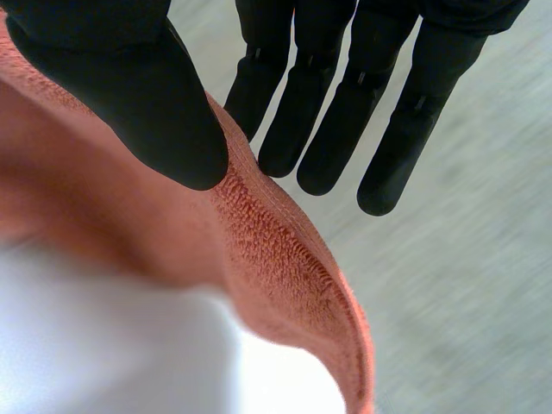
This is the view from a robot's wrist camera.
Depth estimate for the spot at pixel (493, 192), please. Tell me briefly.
Estimated at 21.6 inches.
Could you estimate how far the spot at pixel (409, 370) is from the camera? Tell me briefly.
22.3 inches from the camera.
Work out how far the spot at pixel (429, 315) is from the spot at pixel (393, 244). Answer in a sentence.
I'd say 5.1 inches.
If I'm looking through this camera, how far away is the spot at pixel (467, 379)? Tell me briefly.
21.1 inches from the camera.
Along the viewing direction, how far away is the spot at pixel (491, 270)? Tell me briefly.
About 21.2 inches.
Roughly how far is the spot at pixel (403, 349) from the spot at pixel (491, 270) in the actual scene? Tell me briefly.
approx 7.6 inches
